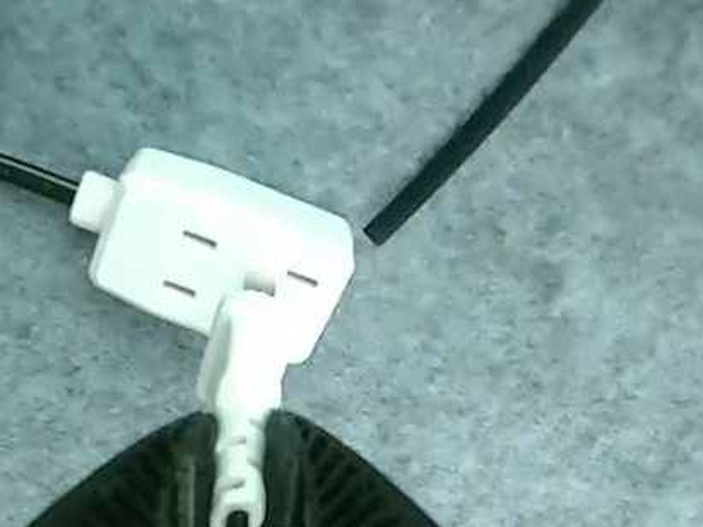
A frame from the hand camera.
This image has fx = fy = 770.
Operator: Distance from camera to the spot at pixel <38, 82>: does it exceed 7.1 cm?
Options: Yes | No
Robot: Yes
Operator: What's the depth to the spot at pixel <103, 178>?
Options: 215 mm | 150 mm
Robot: 150 mm
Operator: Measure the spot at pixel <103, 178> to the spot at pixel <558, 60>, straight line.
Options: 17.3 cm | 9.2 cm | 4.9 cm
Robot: 9.2 cm
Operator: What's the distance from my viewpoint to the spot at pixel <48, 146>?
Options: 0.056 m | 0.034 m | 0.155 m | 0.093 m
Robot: 0.155 m
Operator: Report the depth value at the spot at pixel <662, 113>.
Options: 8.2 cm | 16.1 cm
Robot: 16.1 cm
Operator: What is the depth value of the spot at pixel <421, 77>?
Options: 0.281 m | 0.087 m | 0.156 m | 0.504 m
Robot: 0.156 m
